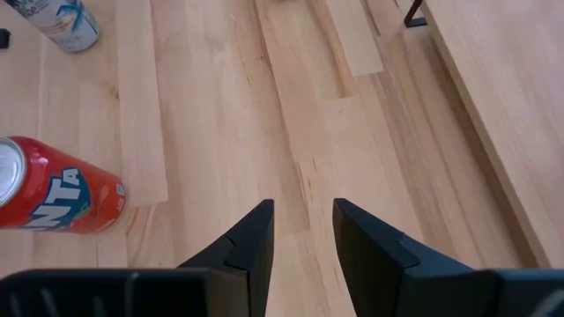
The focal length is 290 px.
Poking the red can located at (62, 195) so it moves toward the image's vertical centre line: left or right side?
left
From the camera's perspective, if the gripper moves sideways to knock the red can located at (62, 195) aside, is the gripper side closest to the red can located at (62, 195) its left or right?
left
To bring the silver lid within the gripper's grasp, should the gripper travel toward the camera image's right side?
no
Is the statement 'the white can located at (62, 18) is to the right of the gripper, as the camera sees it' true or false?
false
